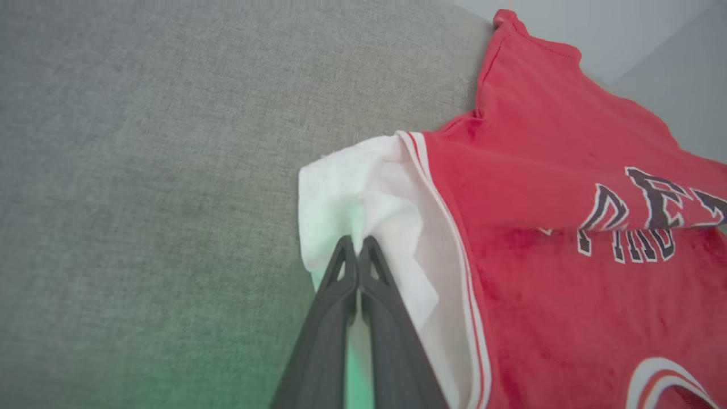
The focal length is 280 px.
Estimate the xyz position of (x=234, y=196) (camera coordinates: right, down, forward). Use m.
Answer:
(-0.050, 0.000, 0.111)

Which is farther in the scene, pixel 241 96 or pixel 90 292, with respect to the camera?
pixel 241 96

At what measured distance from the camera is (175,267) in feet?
0.320

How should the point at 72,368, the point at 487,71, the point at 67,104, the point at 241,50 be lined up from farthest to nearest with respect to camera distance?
1. the point at 487,71
2. the point at 241,50
3. the point at 67,104
4. the point at 72,368

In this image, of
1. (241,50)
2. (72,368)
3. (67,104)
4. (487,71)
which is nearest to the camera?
(72,368)

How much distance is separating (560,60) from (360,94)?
0.757 ft

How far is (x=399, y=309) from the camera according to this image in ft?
0.228

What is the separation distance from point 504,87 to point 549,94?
2.02 inches

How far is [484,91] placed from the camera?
0.620 ft

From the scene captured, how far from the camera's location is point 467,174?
0.137m

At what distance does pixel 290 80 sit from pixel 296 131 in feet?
0.104

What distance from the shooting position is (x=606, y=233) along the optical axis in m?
0.169

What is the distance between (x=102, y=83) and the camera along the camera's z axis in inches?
4.47

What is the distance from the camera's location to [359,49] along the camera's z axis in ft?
0.559

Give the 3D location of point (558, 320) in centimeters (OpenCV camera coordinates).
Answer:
(9.9, 6.2, 13.6)

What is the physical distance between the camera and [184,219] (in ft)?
0.339

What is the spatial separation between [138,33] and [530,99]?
0.249 metres

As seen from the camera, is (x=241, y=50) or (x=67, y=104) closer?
(x=67, y=104)

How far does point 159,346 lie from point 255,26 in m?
0.157

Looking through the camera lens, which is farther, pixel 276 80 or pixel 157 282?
pixel 276 80

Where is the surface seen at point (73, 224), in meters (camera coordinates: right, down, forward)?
(-0.099, 0.010, 0.093)

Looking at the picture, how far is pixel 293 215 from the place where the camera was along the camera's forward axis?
11.5cm

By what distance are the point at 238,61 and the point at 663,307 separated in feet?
0.954
